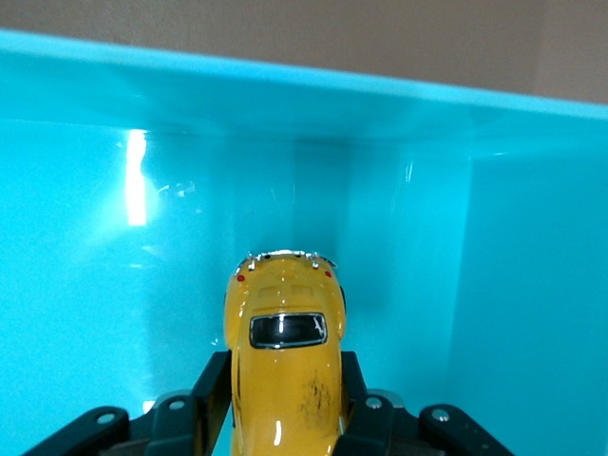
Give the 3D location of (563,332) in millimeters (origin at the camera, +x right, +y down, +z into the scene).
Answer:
(120, 47, 170)

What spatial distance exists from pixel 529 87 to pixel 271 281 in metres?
0.204

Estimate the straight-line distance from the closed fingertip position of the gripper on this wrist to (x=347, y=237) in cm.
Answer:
8.1

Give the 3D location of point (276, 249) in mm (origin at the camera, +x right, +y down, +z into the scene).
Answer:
(-16, 9, 199)

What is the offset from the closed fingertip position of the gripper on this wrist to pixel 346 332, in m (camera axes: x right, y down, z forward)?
(0.034, -0.002, 0.057)

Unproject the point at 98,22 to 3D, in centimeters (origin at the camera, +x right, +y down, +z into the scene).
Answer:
(-9.5, -9.5, 16.6)

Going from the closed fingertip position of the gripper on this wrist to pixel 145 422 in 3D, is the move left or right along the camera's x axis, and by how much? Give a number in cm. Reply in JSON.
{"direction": "left", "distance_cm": 4.0}

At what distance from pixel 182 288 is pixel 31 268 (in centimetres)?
7.1

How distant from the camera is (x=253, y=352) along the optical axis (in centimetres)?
12.3

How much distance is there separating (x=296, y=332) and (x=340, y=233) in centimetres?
9.2

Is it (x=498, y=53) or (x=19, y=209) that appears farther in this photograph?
(x=498, y=53)

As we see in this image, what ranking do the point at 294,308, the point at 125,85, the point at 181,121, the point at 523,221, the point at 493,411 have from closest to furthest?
the point at 125,85, the point at 294,308, the point at 181,121, the point at 523,221, the point at 493,411

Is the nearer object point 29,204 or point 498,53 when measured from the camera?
point 29,204

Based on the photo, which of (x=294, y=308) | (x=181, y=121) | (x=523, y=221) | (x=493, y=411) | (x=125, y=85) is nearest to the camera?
(x=125, y=85)

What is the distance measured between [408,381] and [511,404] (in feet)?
0.200

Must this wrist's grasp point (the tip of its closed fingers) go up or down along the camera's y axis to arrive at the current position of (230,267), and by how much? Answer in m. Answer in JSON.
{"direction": "up", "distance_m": 0.044}

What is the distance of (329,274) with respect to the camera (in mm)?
146

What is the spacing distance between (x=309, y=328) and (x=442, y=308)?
0.460 feet

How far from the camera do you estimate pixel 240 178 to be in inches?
7.36

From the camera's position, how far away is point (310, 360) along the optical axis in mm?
121

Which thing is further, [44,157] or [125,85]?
[44,157]

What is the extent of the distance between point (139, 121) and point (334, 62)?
0.104 meters

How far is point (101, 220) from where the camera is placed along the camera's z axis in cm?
17.8

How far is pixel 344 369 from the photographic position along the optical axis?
0.142m

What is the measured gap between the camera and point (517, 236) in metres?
0.190

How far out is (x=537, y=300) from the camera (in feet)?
0.597

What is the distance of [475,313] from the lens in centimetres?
22.1
